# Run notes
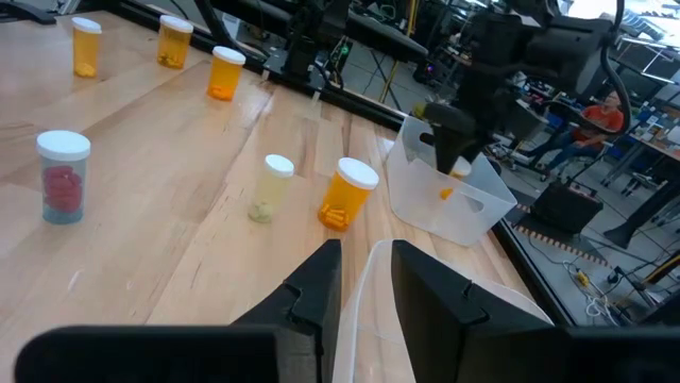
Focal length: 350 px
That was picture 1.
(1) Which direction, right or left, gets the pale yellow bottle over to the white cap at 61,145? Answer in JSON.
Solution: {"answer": "left"}
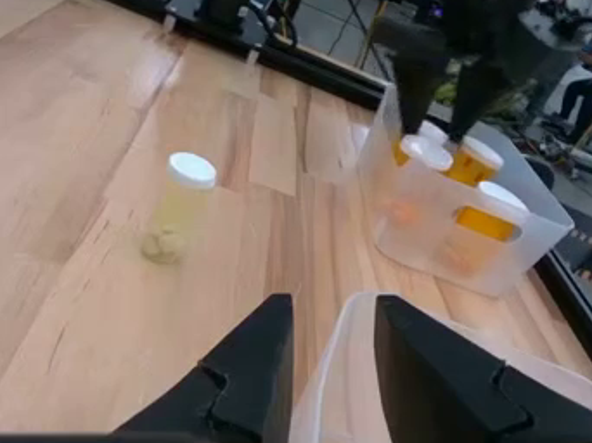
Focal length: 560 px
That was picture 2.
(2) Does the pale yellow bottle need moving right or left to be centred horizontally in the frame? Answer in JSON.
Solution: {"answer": "right"}
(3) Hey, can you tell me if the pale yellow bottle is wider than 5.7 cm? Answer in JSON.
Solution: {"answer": false}
